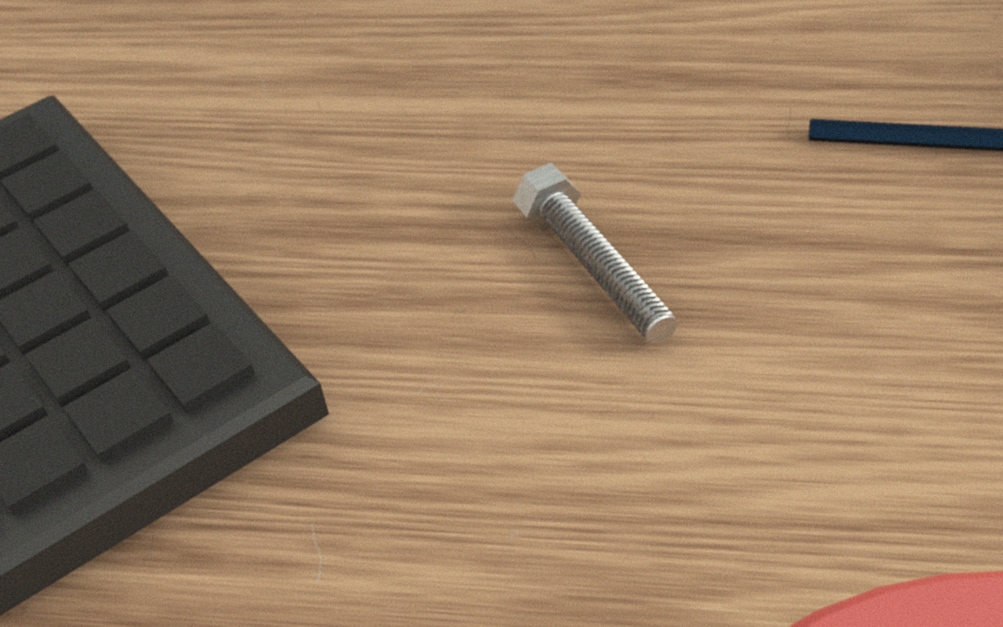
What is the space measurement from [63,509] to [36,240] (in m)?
0.080

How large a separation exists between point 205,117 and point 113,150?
2.5cm

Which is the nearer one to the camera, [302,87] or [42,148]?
[42,148]

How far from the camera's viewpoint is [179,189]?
0.366 m

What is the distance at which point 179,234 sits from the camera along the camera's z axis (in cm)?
33.5

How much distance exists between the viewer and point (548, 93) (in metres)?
0.378

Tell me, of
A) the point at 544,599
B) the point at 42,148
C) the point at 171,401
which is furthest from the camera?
the point at 42,148

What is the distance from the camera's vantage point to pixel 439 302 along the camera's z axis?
12.99 inches

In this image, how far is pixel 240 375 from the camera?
29.9 cm

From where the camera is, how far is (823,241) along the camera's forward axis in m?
0.332

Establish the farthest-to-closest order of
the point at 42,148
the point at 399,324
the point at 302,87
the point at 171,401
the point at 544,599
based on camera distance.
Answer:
the point at 302,87, the point at 42,148, the point at 399,324, the point at 171,401, the point at 544,599

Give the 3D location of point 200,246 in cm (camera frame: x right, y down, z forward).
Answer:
(-7.2, -1.6, 35.1)

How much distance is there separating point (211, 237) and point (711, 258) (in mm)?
119

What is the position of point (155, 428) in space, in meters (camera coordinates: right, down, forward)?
(-0.069, 0.023, 0.293)

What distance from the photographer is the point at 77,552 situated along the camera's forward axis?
0.285 metres

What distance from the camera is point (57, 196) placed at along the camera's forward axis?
342mm

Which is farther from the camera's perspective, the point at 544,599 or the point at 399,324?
the point at 399,324

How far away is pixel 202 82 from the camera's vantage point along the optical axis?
39.6 cm

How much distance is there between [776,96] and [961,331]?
3.43 inches

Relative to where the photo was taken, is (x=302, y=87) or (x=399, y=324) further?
(x=302, y=87)

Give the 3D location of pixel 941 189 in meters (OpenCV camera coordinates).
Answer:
(0.101, -0.029, 0.339)

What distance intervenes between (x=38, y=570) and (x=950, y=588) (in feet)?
0.616

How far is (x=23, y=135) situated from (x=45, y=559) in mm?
123
